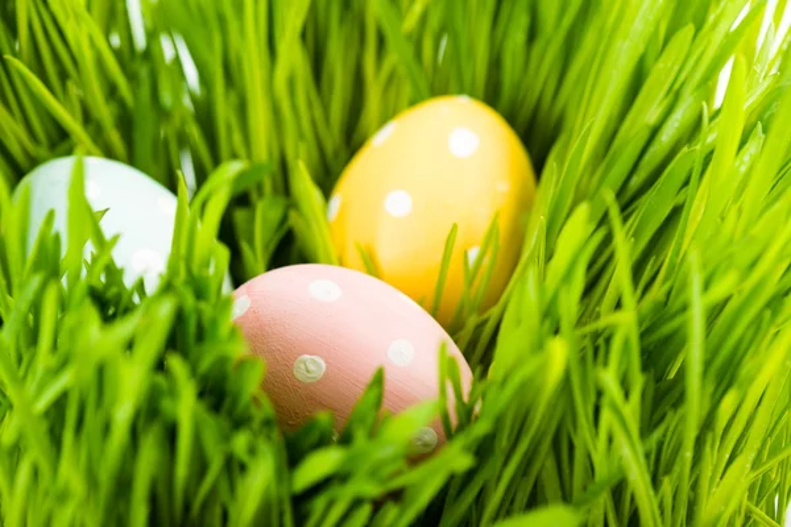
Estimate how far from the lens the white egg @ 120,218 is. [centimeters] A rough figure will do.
About 28 cm.
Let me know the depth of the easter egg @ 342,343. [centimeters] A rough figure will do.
About 25 cm.
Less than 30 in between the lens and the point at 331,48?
Yes.
